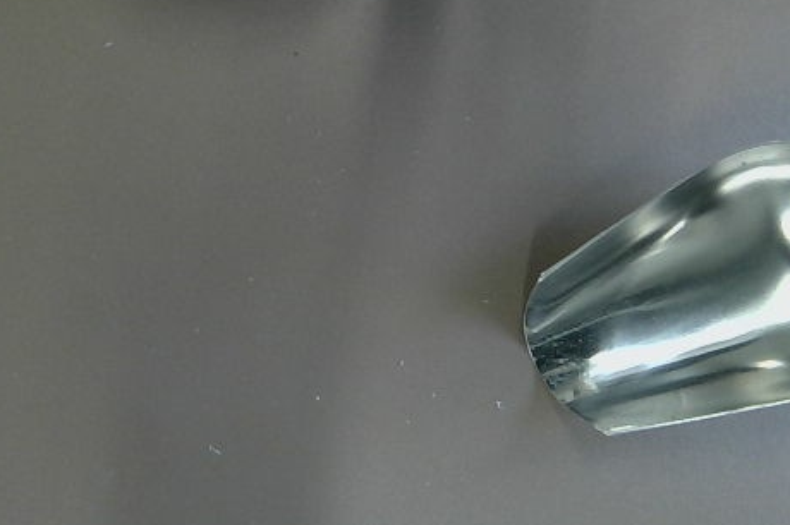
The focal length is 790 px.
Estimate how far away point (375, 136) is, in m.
0.335
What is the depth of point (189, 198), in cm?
33.1
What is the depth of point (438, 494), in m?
0.328
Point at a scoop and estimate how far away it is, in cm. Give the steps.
Pixel: (729, 289)
Endpoints: (725, 159), (780, 403)
Size in the image = √((780 - 725)² + (403 - 159)²) = 250 px
Actual size ≈ 10.1 cm
Depth = focal length × actual size / size in the image = 790 × 10.1 / 250 = 31.9 cm
